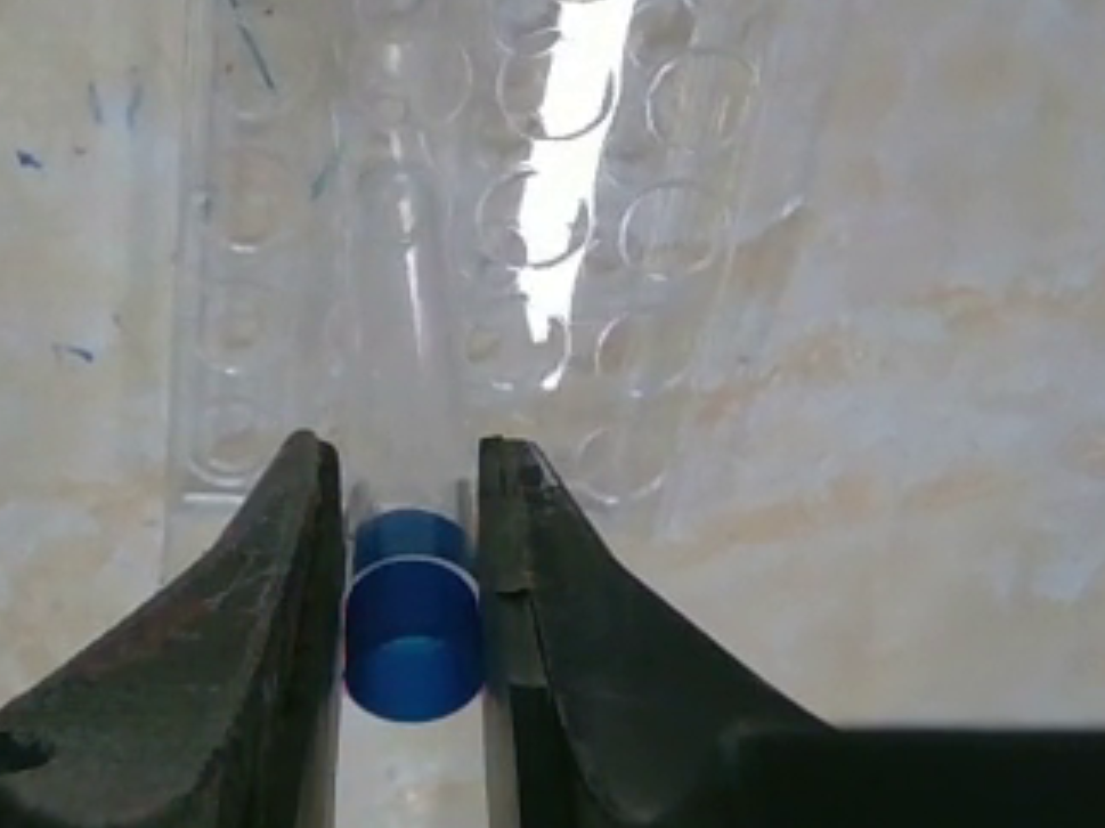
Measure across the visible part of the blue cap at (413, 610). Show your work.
Physical span ≈ 1.9 cm
Edges: (413, 511), (413, 720)
Apparent span = 720 - 511 = 209 px
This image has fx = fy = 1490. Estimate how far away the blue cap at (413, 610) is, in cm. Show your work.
Distance = focal length * physical span / apparent span = 1490 * 1.9 / 209 = 13.5 cm
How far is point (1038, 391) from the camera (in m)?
0.26
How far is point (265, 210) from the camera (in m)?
0.23
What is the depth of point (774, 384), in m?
0.25
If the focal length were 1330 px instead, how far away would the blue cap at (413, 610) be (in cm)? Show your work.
Distance = focal length * physical span / apparent span = 1330 * 1.9 / 209 = 12.1 cm
